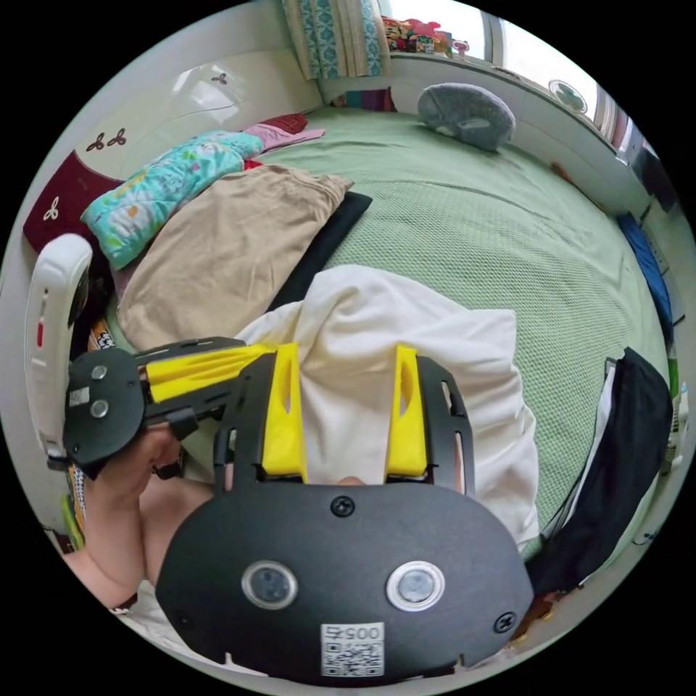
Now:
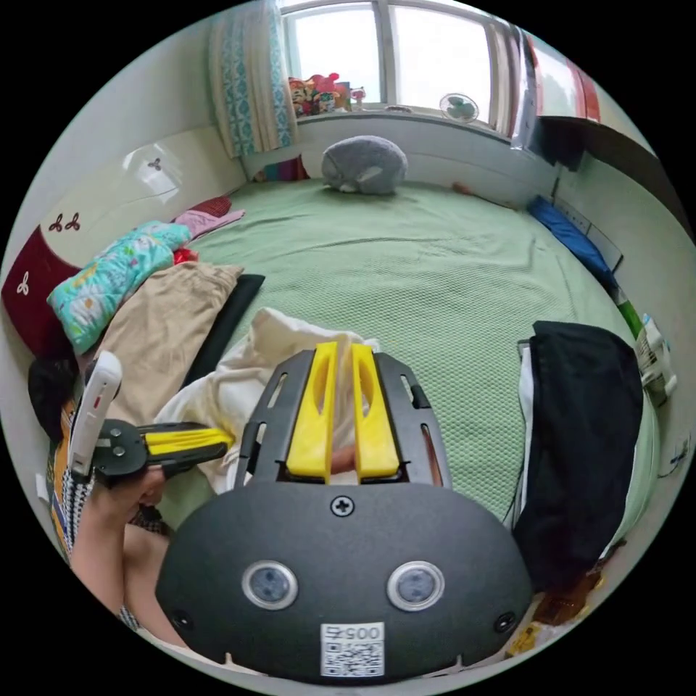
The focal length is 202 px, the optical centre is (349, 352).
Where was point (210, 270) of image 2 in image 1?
[308, 177]
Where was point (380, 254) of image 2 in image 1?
[498, 213]
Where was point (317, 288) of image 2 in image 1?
[437, 230]
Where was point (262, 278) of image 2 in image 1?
[369, 200]
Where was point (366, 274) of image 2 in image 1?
[488, 231]
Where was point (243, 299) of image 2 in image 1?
[347, 219]
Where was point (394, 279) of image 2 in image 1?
[515, 247]
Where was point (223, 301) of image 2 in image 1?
[328, 215]
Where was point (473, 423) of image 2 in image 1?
[563, 424]
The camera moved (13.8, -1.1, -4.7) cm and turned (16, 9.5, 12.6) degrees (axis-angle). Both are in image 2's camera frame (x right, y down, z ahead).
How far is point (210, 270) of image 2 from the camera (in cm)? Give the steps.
In image 1: (308, 177)
Lens distortion: too large to triangulate
Depth ≈ 37.6 cm
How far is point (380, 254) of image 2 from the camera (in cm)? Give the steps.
In image 1: (498, 213)
Lens distortion: too large to triangulate
Depth ≈ 53.2 cm
